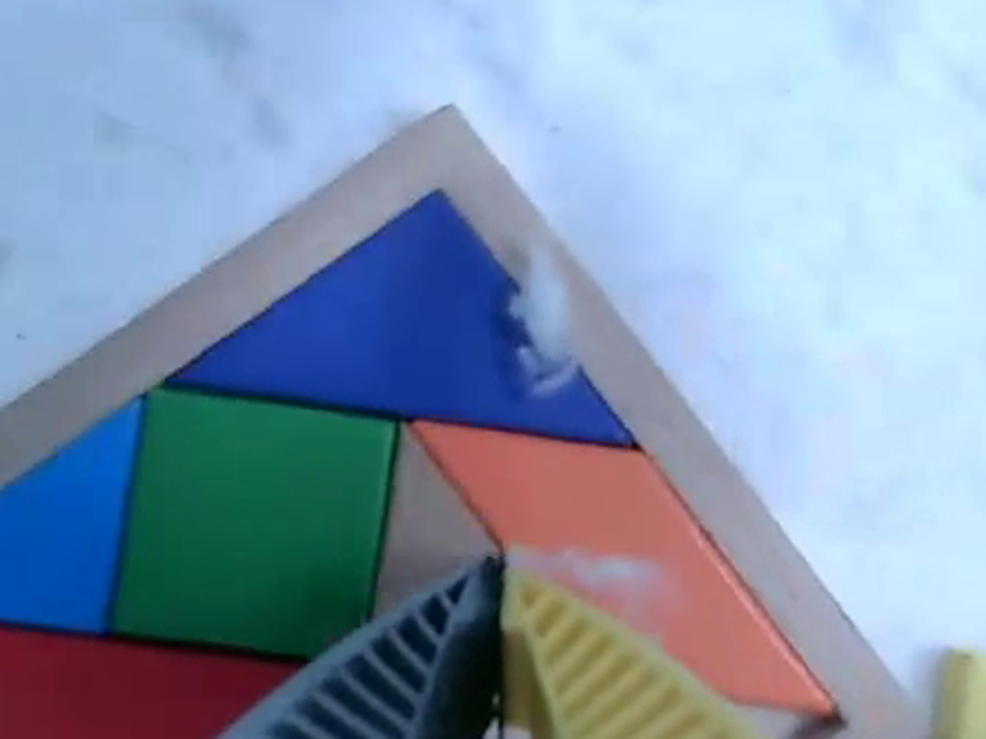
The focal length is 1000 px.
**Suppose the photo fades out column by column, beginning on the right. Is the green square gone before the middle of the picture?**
no

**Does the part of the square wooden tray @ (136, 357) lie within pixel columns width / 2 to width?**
no

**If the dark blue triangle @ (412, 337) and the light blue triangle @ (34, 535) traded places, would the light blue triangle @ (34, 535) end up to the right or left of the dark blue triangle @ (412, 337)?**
right

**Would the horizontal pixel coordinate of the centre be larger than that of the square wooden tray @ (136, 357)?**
yes

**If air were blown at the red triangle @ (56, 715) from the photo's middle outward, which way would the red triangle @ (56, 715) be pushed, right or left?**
left

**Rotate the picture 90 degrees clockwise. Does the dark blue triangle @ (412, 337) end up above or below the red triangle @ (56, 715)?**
below

